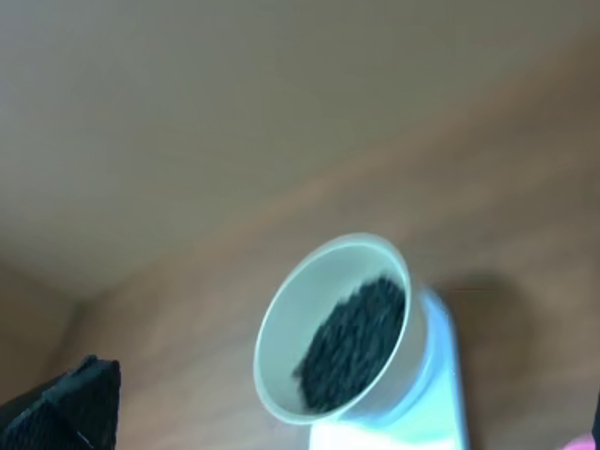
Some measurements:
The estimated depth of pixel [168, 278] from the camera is 93.8cm.
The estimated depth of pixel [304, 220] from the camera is 75.1cm.
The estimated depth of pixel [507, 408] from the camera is 41.0cm.
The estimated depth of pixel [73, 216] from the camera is 91.1cm.
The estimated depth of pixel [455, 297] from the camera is 50.0cm.
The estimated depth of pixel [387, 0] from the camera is 55.7cm.
